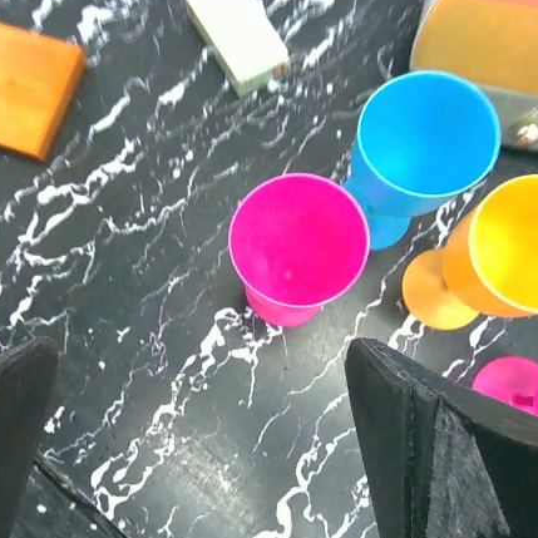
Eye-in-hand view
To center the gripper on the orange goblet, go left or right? Right.
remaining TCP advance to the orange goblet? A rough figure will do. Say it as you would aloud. Six inches.
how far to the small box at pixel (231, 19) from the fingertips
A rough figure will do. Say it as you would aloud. Sixteen inches.
